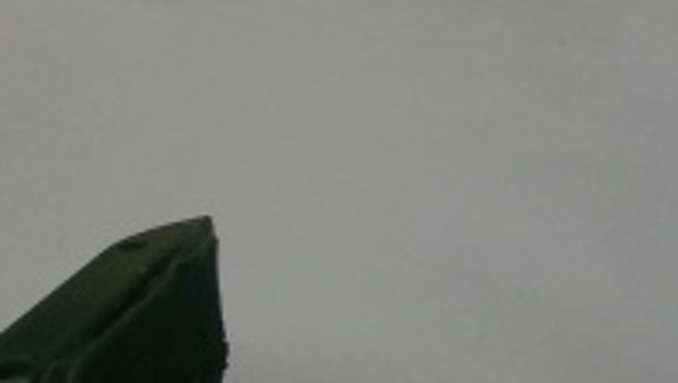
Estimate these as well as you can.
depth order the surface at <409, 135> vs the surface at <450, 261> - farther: The surface at <409, 135>
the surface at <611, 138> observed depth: 21.8 centimetres
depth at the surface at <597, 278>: 17.8 centimetres
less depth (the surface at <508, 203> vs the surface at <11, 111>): The surface at <508, 203>
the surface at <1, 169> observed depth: 22.9 centimetres
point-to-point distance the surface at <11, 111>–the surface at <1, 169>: 2.9 centimetres
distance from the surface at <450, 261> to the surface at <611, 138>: 7.1 centimetres
